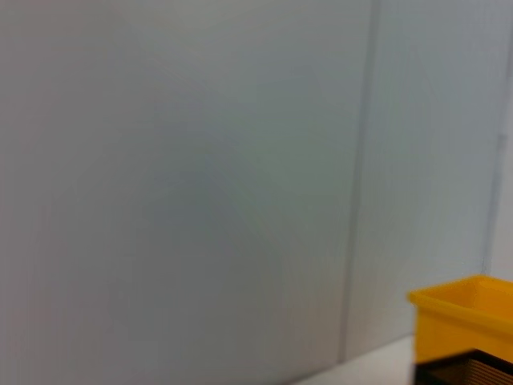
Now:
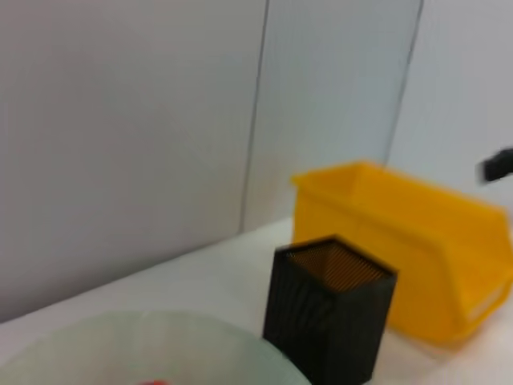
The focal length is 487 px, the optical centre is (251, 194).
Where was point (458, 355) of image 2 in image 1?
out of view
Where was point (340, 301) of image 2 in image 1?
out of view
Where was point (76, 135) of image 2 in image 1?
[193, 249]
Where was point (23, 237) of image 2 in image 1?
[137, 362]
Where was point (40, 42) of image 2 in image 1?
[167, 159]
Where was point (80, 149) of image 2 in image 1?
[196, 264]
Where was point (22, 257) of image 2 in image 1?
out of view
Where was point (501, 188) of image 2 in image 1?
out of view
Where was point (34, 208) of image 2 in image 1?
[150, 328]
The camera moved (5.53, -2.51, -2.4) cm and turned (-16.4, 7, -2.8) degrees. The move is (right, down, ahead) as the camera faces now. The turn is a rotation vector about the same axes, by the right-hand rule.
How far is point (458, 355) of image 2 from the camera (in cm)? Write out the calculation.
In image 1: out of view, so can't triangulate
Depth by eye ≈ 48.6 cm
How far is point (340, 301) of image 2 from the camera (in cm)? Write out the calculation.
In image 1: out of view, so can't triangulate
Depth by eye ≈ 35.8 cm
